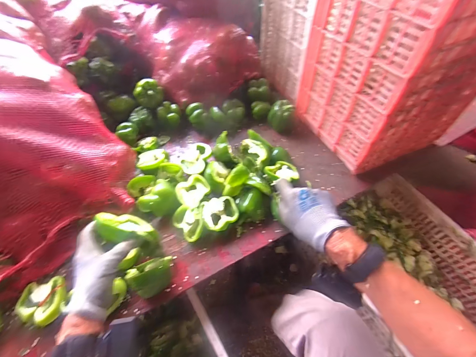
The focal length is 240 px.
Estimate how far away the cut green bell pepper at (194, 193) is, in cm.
56.7
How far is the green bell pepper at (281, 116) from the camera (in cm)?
73.2
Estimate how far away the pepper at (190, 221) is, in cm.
54.6
